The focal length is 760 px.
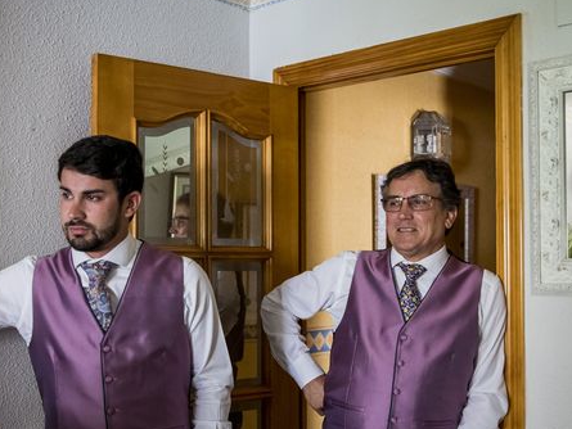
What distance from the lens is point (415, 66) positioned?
8.50 feet

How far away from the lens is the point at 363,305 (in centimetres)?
221

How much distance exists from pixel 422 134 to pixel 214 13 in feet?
4.50

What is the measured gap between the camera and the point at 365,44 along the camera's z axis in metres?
2.69

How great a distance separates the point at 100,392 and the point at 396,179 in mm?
1042

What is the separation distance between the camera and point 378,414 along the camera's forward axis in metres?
2.08

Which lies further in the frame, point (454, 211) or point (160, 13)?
point (160, 13)

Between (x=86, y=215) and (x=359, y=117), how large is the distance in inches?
76.1

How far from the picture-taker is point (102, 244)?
1843 millimetres

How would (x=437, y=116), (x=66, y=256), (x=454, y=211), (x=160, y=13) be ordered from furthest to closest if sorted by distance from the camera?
(x=437, y=116) → (x=160, y=13) → (x=454, y=211) → (x=66, y=256)

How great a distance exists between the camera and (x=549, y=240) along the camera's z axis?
219 centimetres

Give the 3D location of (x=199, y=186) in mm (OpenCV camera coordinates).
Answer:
(-286, -91, 2526)

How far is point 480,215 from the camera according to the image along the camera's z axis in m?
4.22

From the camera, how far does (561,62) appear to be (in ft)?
7.25

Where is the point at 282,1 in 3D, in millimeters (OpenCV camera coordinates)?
(-16, -810, 2954)

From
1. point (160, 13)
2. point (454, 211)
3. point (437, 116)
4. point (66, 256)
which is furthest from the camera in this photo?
point (437, 116)

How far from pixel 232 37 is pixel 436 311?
4.69 ft

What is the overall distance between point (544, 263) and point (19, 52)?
1.66 meters

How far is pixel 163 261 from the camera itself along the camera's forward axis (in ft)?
6.45

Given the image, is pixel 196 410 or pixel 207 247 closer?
pixel 196 410

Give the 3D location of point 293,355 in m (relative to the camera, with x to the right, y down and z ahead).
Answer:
(0.02, 0.45, 2.41)

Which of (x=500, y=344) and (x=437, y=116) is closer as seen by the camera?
(x=500, y=344)

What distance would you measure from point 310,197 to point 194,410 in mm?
1430
